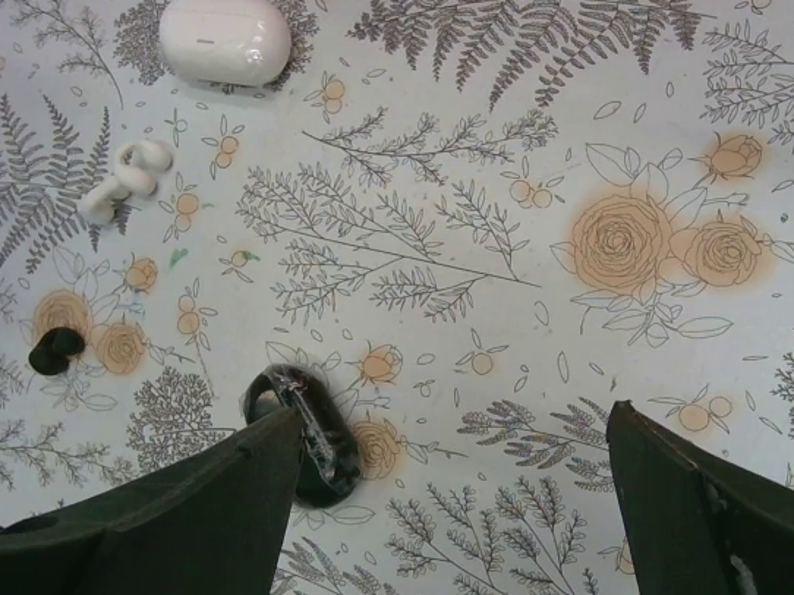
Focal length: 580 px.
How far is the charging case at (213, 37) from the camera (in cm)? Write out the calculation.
True size ≈ 6.4 cm
Opposite edges: (160, 34), (291, 43)
Size in the image = √((291 − 160)² + (43 − 34)²) = 131 px
Depth = focal length × true size ÷ size in the image = 580 × 6.4 ÷ 131 = 28.3 cm
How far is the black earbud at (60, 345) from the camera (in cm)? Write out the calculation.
True size ≈ 2.7 cm
Opposite edges: (38, 371), (74, 330)
Size in the image = √((74 − 38)² + (371 − 330)²) = 55 px
Depth = focal length × true size ÷ size in the image = 580 × 2.7 ÷ 55 = 28.5 cm
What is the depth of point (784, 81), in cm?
22.8
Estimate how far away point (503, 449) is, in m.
0.25
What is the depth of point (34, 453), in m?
0.31
